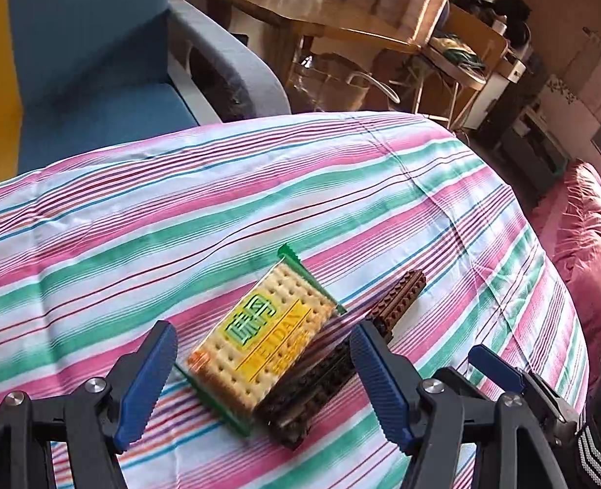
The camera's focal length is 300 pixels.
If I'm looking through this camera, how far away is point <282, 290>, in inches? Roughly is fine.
Roughly 7 inches
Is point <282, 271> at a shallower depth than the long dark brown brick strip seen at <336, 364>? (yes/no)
No
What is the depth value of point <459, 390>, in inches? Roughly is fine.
Roughly 5 inches
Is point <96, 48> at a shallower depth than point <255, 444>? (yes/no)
No
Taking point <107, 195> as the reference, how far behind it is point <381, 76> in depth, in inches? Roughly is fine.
Roughly 25 inches
